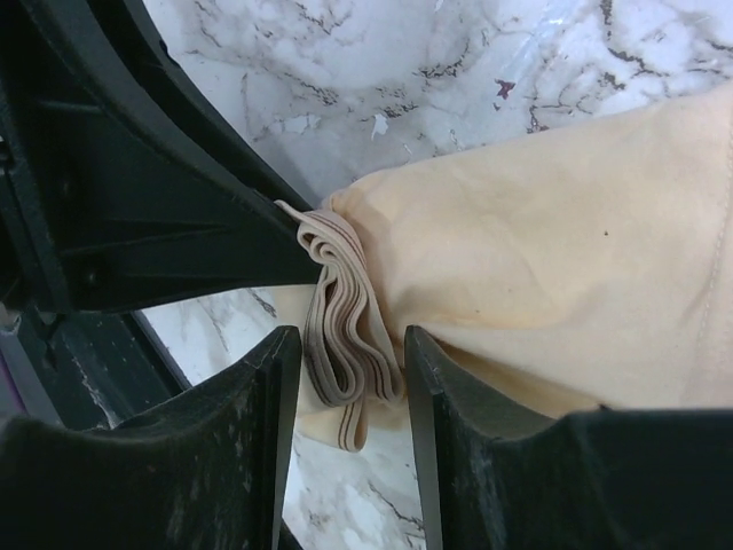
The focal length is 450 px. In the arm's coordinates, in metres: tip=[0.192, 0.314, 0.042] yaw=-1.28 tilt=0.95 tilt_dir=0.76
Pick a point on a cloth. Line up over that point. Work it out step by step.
Cloth: at (561, 257)
Where the gripper would land: (353, 336)
Error right in the image ≈ 0.062 m
Error up in the image ≈ 0.025 m
Image right, in the arm's axes = (cos(yaw), sin(yaw)) = (cos(-1.28), sin(-1.28)) = (0.287, -0.958)
Image up, in the arm's axes = (-sin(yaw), cos(yaw)) = (0.958, 0.287)
Move = error right × image right + error up × image up = 0.062 × (0.287, -0.958) + 0.025 × (0.958, 0.287) = (0.042, -0.052) m
Target = tip + move = (0.192, 0.314) + (0.042, -0.052) = (0.234, 0.262) m
Length of the move = √(0.042² + (-0.052)²) = 0.067 m
Lined up already (within 0.02 m)? 0.067 ≥ 0.02, so no
